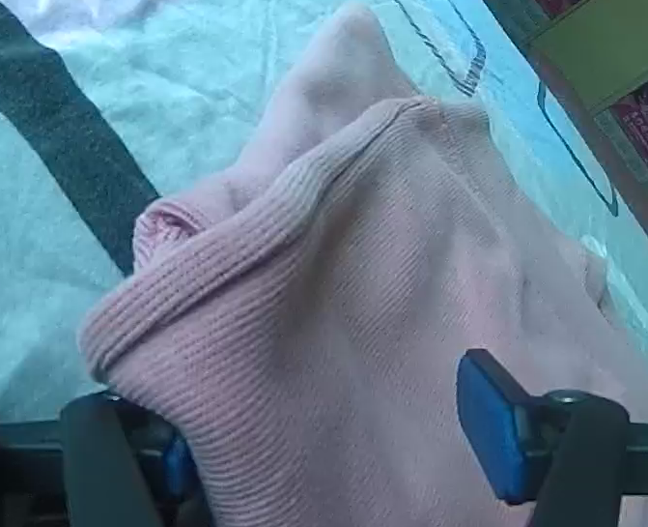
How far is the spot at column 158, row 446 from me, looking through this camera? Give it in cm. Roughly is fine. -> Looks like 11 cm.
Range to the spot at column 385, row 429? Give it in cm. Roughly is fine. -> Somewhere near 16 cm.
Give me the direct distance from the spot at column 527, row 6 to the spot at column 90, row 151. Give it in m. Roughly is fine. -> I'd say 2.39 m.
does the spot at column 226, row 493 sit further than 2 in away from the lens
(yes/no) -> Yes
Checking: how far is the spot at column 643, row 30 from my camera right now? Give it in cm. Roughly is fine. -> Somewhere near 217 cm.
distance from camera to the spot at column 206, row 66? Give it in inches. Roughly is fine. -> The camera is 8 in from the spot at column 206, row 66.
